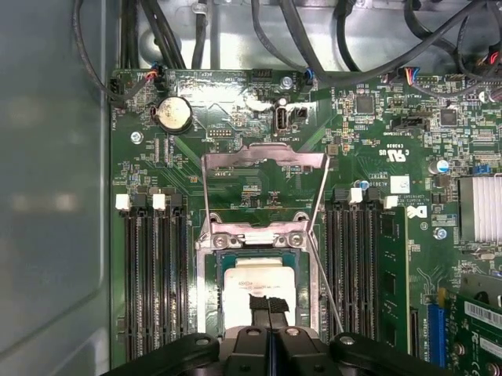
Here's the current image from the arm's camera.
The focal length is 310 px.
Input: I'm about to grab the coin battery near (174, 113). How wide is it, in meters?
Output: Somewhere near 0.025 meters.
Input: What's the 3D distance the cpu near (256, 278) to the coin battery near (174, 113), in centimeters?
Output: Approximately 11.2 centimeters.
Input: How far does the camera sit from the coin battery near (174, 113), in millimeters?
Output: Looks like 190 millimeters.
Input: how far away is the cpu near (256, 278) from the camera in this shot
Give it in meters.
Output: Its depth is about 0.188 meters.
